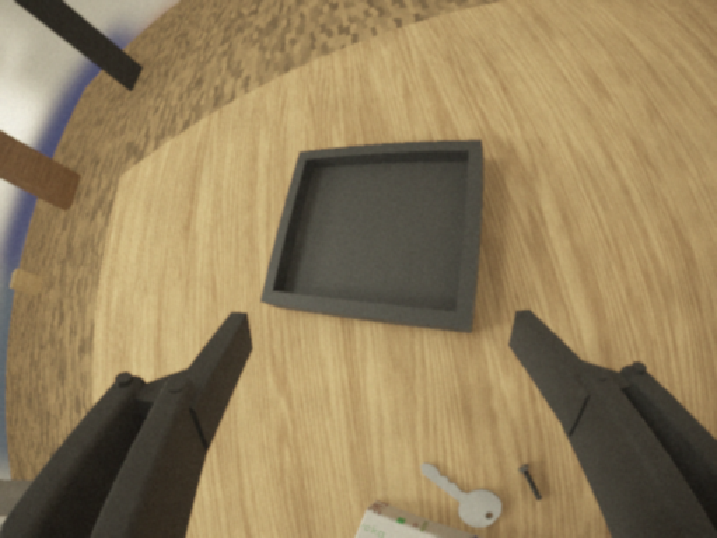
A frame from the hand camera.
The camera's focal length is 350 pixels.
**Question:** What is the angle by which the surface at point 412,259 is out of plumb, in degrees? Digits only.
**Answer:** 90

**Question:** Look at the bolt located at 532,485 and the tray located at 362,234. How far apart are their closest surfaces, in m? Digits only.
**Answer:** 0.069

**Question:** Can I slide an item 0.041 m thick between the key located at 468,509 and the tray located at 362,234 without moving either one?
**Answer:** Yes

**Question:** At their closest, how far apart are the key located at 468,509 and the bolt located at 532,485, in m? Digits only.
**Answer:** 0.014

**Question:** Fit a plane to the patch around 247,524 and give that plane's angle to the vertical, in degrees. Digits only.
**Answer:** 90

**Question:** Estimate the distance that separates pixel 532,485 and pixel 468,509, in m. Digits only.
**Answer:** 0.032

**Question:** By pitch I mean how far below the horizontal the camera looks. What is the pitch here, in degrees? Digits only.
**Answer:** 62

